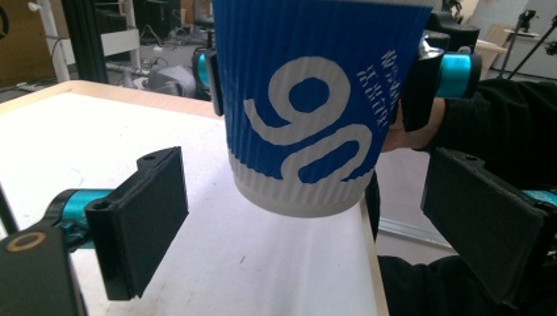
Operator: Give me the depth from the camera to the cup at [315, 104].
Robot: Around 6.3 cm.
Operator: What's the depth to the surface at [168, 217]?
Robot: Around 10.8 cm.
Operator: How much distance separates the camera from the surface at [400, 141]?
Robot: Around 23.4 cm.
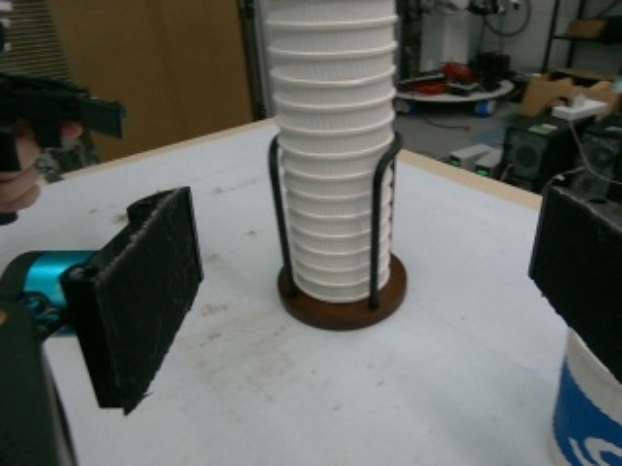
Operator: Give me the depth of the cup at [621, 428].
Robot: Around 16.1 cm.
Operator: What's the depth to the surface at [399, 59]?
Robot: Around 307.7 cm.
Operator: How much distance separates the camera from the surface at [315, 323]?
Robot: Around 31.3 cm.
